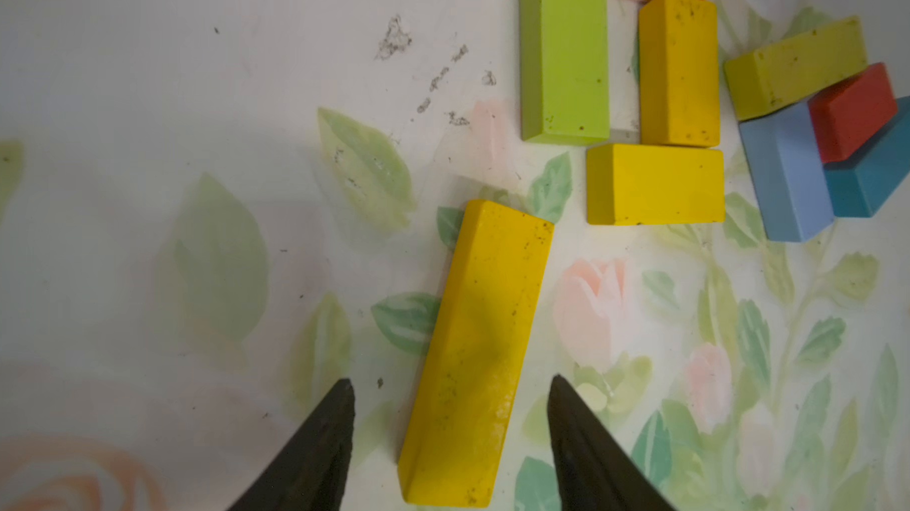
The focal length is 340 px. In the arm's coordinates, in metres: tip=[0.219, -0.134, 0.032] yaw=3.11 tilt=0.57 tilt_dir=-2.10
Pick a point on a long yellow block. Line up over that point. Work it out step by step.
Long yellow block: pixel (475, 349)
Where the gripper would land: (443, 378)
Offset right in the picture: about 0.012 m
Offset up in the picture: about 0.007 m
Picture right, in the arm's axes = (cos(yaw), sin(yaw)) = (cos(3.11), sin(3.11)) = (-1.000, 0.032)
Picture up, in the arm's axes = (-sin(yaw), cos(yaw)) = (-0.032, -1.000)
Move = offset right * picture right + offset up * picture up = 0.012 * (-1.000, 0.032) + 0.007 * (-0.032, -1.000) = (-0.012, -0.007) m
Target = tip + move = (0.219, -0.134) + (-0.012, -0.007) = (0.207, -0.141) m
Distance to move = sqrt((-0.012)^2 + (-0.007)^2) = 0.014 m
Lined up before the move (within 0.02 m)? 0.014 < 0.02, so yes
